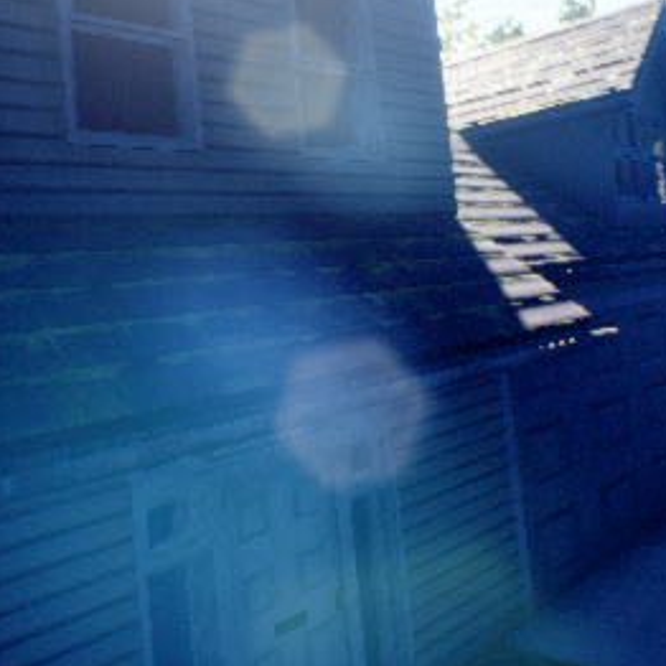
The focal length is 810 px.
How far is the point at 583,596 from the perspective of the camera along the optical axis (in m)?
8.94

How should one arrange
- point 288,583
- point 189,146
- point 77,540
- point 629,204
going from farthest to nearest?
point 629,204 → point 288,583 → point 189,146 → point 77,540

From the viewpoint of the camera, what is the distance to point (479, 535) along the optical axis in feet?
26.0

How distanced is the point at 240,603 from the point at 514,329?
2772 millimetres

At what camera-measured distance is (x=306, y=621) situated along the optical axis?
6.33m

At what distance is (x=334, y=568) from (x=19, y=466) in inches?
141

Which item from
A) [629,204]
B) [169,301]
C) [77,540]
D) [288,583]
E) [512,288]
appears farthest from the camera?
[629,204]

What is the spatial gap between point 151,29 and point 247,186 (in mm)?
1321

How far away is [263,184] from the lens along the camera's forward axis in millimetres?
6060

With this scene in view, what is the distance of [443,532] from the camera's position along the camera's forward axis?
24.7ft

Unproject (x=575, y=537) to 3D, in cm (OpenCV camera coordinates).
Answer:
(263, 215, 930)

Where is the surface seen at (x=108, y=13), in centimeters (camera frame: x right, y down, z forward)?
(-163, -233, 559)

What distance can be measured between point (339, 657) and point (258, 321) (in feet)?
10.1

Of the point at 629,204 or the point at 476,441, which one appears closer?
the point at 476,441

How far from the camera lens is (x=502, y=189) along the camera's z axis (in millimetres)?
10186

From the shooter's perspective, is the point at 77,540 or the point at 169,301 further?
the point at 77,540

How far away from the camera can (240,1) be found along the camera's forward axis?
5.92m

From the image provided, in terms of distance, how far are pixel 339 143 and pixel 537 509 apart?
14.2ft

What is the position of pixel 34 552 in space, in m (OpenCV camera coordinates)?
(-1.69, 1.20, 4.78)

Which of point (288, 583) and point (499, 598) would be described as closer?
point (288, 583)

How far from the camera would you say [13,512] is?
15.4ft

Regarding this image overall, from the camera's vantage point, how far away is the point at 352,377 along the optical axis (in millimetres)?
4956

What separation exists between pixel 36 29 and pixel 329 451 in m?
3.73
